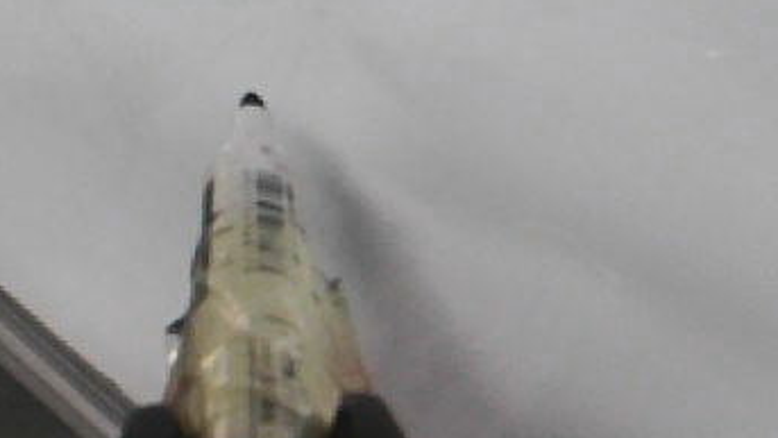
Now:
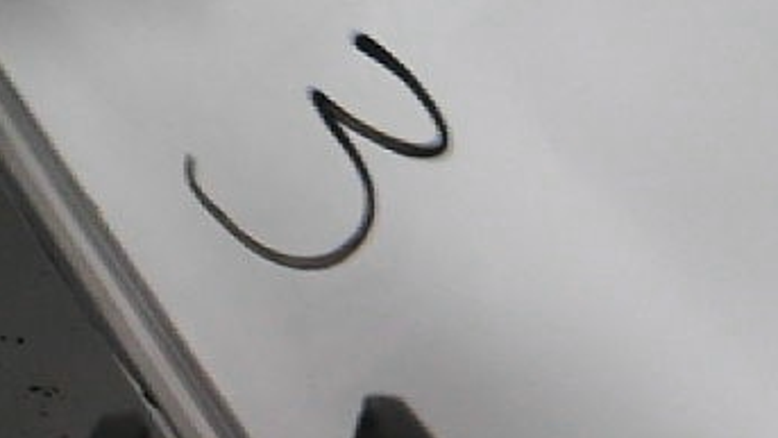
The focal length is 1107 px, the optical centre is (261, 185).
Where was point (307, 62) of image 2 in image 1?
[286, 136]
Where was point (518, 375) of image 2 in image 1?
out of view
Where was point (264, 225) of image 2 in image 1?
hidden
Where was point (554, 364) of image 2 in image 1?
[725, 420]
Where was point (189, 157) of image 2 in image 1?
hidden
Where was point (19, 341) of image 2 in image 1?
out of view
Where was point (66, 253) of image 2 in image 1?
out of view
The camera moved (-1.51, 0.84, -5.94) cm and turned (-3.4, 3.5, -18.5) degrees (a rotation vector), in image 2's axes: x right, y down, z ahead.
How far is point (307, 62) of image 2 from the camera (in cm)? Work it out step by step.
Same point in image 1: (286, 136)
Lens distortion: small
With the camera's turn undone = (286, 136) rotated by (3.4, -3.5, 18.5) degrees = (244, 71)
Parallax in x = 244 − 307 = -63 px
Pixels from centre = 244 − 261 = -17 px
Depth = (focal length × move right − pixels from centre × move ahead) ÷ parallax = (1107 × (-1.51) − (-17) × (-5.94)) ÷ (-63) = (-1671.57 − 100.98) ÷ (-63) = -1772.55 ÷ (-63) = 28.1 cm
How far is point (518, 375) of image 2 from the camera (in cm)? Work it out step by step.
Same point in image 1: out of view, so can't triangulate
Depth ≈ 26.0 cm
